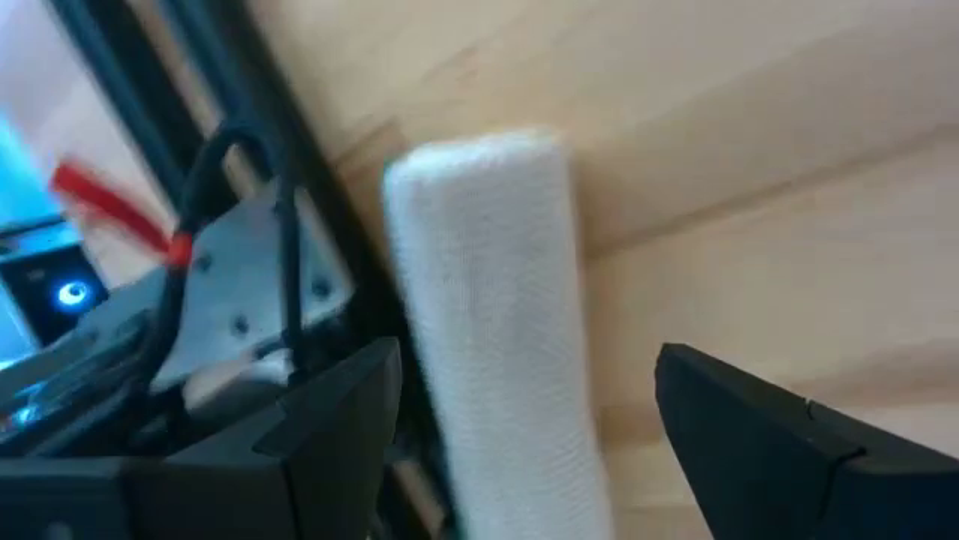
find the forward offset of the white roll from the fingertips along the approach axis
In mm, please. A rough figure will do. 25
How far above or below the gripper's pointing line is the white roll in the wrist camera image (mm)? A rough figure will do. down 29
